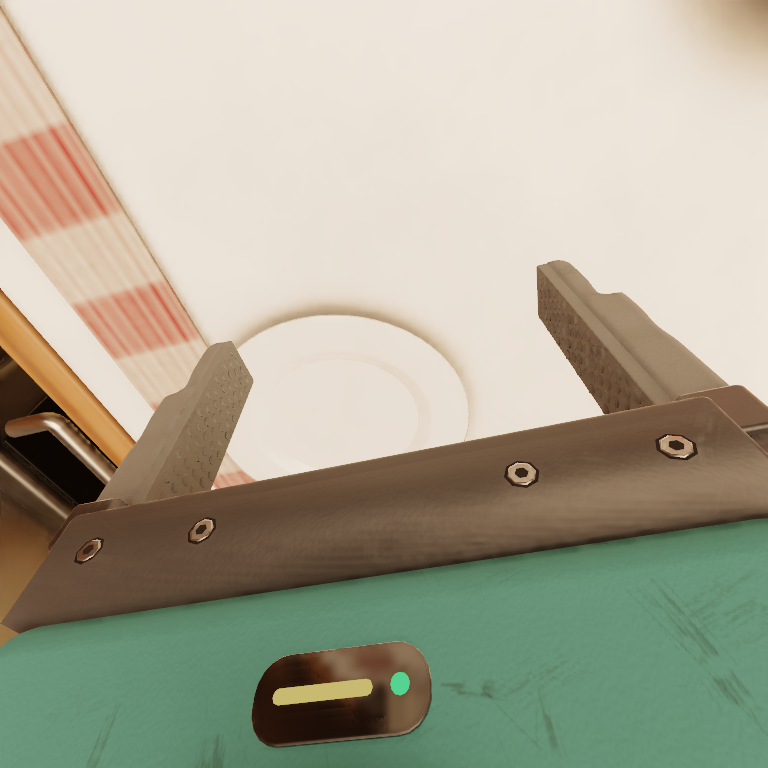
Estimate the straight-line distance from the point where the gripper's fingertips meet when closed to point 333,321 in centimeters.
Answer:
20.3

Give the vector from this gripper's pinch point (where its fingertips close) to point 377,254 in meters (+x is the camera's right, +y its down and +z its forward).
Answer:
(-0.005, -0.083, 0.176)

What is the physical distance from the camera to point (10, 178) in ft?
0.93

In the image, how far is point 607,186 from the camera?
0.30m

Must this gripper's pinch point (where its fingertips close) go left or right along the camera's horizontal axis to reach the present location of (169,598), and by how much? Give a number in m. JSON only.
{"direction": "left", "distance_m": 0.030}

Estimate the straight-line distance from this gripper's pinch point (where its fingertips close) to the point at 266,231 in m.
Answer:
0.21

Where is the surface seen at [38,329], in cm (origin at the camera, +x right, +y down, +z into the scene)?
(-30.7, -4.8, 36.4)

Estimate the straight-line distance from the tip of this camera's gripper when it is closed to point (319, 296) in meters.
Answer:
0.21

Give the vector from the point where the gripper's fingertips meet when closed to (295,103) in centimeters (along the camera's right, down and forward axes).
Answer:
(-5.7, -16.2, 11.6)

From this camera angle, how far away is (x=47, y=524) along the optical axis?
2.309 feet

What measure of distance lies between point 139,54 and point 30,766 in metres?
0.34

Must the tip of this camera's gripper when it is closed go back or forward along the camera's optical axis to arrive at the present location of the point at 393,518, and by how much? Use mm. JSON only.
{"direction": "back", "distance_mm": 93}

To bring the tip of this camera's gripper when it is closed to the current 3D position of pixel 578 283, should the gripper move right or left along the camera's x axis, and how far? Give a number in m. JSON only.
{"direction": "right", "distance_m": 0.058}

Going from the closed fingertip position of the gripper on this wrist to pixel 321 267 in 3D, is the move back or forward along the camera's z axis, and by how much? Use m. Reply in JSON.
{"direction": "forward", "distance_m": 0.182}

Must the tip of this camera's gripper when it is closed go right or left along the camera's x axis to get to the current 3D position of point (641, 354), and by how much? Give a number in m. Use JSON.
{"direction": "right", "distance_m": 0.057}

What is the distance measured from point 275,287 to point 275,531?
30.9 centimetres

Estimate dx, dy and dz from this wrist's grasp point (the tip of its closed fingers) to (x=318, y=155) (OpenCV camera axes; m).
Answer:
(-0.045, -0.138, 0.134)

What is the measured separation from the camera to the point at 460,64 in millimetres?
256

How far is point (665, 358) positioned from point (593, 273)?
29.1 centimetres

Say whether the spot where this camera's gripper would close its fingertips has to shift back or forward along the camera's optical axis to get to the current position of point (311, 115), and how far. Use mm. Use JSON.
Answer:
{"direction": "forward", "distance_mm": 120}
